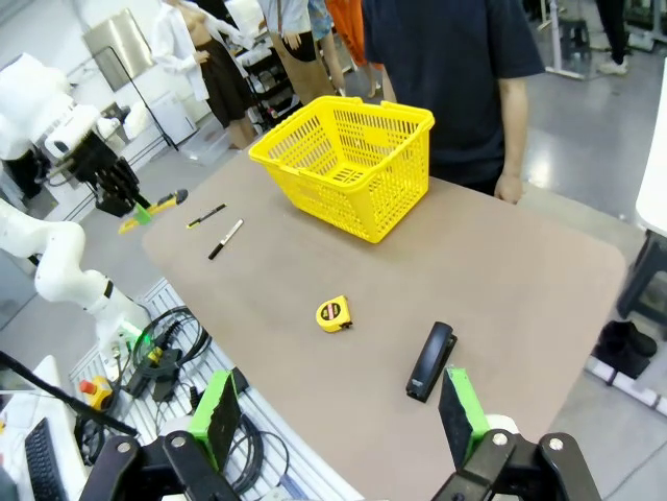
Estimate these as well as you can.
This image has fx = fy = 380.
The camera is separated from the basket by 97 centimeters.
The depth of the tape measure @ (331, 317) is 66 centimeters.
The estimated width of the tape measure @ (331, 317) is 6 centimeters.
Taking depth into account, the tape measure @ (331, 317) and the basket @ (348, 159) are 48 centimeters apart.
